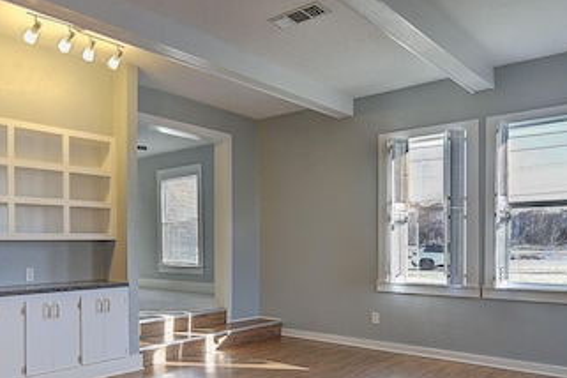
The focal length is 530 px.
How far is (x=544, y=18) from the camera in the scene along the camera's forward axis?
4.40m

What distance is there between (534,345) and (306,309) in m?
2.40

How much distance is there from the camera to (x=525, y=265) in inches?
204

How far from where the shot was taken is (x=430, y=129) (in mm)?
5794

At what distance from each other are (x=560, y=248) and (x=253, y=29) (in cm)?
326

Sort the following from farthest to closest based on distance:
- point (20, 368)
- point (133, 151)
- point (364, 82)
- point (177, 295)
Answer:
point (177, 295) > point (364, 82) > point (133, 151) > point (20, 368)

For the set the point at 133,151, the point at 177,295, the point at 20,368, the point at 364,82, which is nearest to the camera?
the point at 20,368

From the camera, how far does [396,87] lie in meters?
5.97

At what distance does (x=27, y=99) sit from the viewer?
424 centimetres

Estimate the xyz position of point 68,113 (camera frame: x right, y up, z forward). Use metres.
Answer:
(-1.93, 0.67, 4.55)

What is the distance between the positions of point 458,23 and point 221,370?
11.4 ft

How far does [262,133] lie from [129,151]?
8.29 feet

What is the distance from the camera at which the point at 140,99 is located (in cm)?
545

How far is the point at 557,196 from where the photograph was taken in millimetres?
5056

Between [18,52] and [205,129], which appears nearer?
[18,52]

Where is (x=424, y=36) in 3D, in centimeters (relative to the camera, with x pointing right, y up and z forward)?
(93, 102, 398)

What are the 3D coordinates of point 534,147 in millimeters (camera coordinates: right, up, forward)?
(2194, 335, 5260)

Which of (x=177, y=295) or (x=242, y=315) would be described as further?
(x=177, y=295)

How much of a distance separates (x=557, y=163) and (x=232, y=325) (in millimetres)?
3589

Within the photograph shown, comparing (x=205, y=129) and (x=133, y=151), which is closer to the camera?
(x=133, y=151)

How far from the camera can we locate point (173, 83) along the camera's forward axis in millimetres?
5417

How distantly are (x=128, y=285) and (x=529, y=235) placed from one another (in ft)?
12.0

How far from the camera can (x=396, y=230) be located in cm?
589
